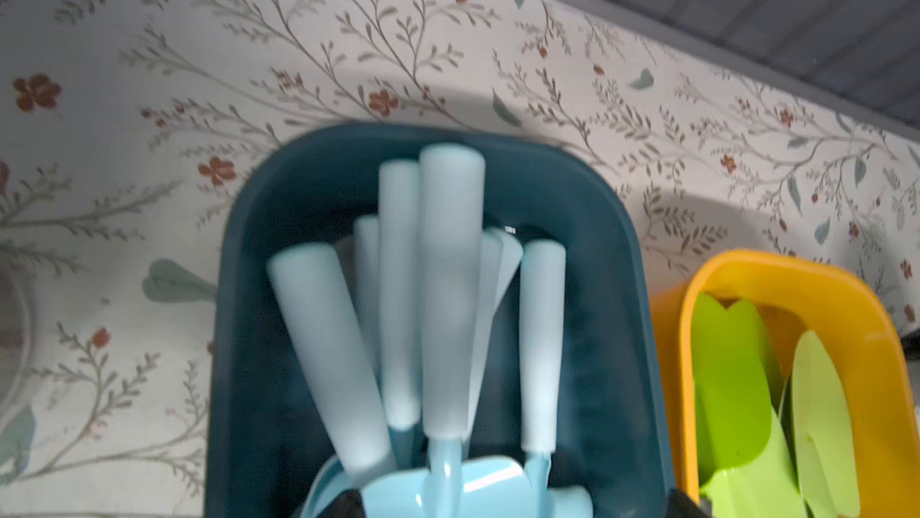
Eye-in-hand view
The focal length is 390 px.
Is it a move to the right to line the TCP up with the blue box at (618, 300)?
yes
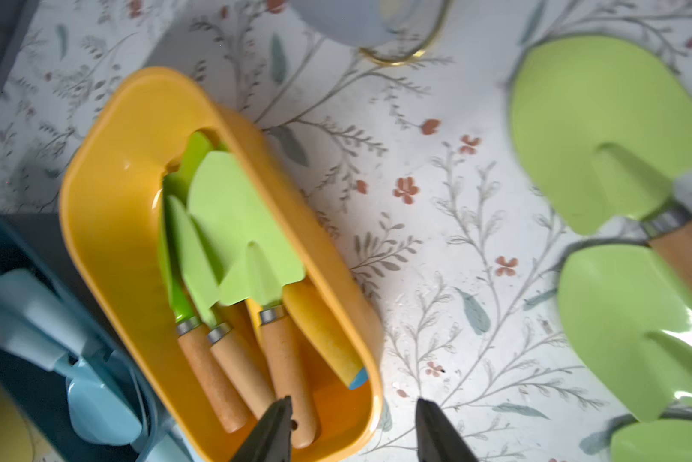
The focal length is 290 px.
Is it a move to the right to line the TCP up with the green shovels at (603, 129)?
yes
